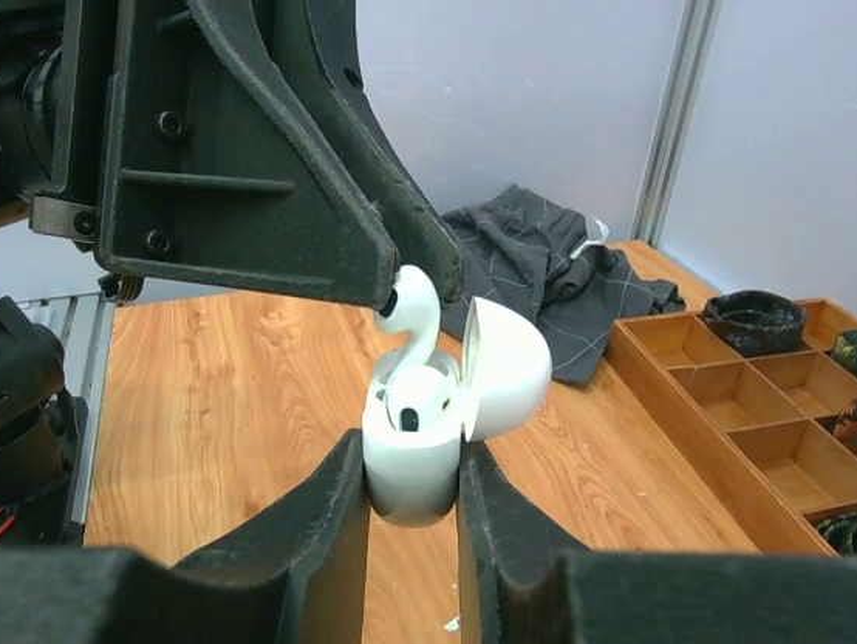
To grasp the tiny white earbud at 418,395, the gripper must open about 13 millimetres.
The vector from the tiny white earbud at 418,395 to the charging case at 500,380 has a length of 18 millimetres.
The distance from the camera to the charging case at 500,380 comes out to 116 millimetres.
